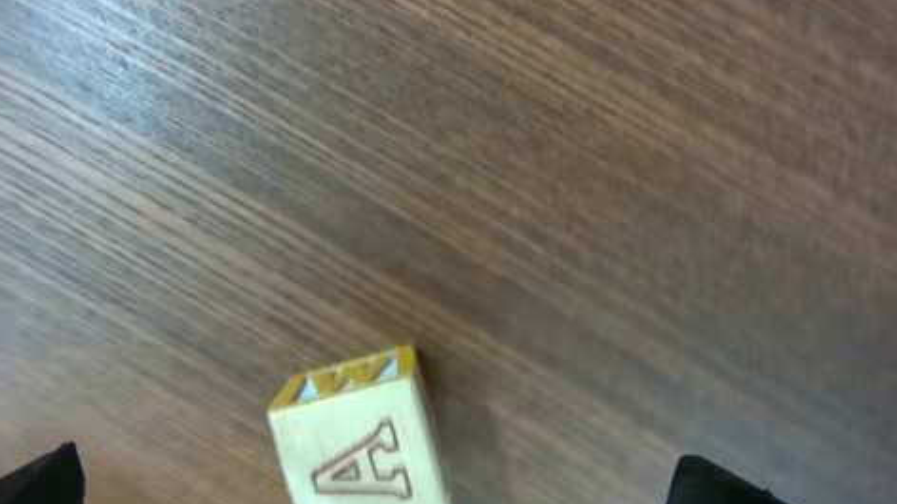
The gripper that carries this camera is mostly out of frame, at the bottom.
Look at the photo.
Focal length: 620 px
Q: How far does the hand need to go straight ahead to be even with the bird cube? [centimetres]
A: 2.6 centimetres
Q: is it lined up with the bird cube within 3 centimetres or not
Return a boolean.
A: true
